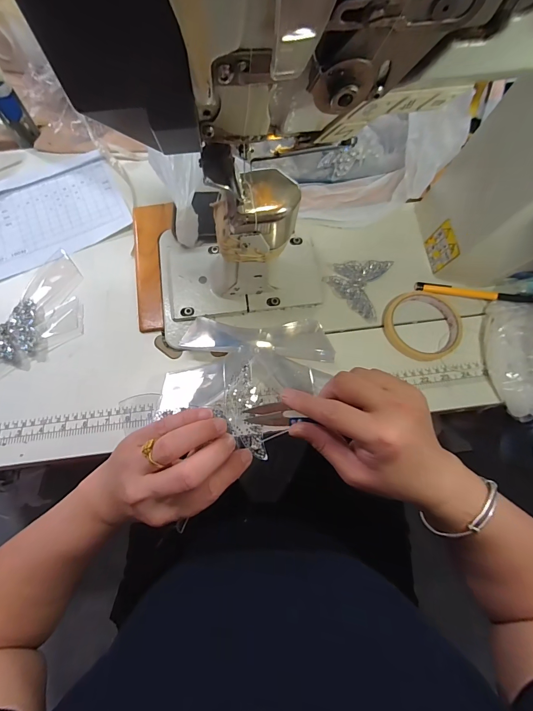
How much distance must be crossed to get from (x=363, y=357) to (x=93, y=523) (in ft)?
1.371

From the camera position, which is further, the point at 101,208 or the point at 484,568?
the point at 101,208

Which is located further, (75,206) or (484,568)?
(75,206)

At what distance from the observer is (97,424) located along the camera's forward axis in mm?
391

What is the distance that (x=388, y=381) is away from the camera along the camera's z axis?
0.270 metres

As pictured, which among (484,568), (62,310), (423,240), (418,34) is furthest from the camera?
(423,240)

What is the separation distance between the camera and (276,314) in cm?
44.6

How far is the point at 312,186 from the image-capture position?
47.9 centimetres

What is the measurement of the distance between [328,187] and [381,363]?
272 millimetres

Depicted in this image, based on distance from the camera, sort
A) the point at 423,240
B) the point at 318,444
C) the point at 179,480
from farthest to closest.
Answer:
the point at 423,240, the point at 318,444, the point at 179,480

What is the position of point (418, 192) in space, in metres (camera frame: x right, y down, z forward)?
(0.200, -0.219, 0.451)

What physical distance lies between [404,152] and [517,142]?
171mm

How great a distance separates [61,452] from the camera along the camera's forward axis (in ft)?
1.240

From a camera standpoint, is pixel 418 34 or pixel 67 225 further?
pixel 67 225

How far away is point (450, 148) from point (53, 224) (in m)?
0.555

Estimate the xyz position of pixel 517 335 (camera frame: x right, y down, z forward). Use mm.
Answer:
(292, -26, 421)

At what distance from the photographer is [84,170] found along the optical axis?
519 mm

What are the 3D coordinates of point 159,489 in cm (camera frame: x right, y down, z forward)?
(-7.2, 8.8, 22.7)

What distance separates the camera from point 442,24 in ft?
0.436

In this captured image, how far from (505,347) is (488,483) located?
20.0 centimetres

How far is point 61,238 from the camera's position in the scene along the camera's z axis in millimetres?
474

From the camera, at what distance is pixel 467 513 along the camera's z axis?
27.6 cm

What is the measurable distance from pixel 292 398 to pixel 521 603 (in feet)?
0.792
